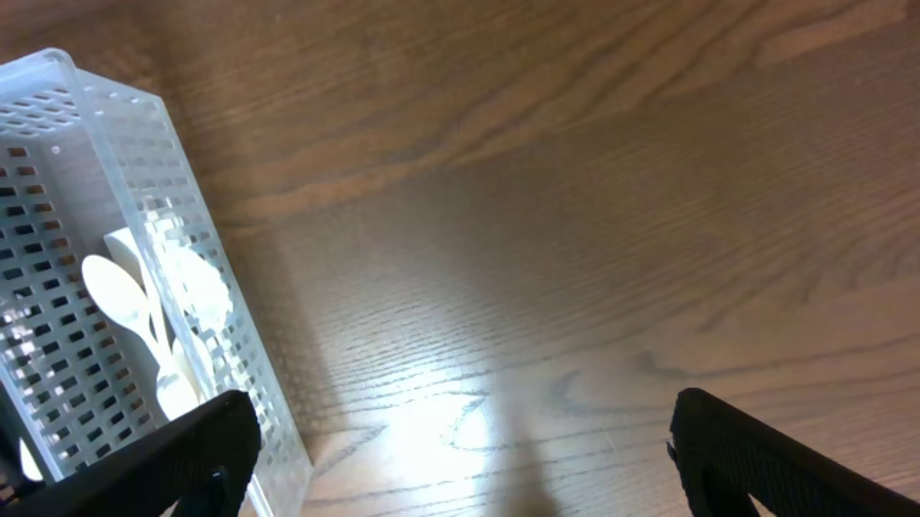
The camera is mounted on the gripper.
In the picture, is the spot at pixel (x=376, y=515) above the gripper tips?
no

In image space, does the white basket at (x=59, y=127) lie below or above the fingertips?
above

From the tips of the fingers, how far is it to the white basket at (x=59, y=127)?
roughly 38.9 centimeters

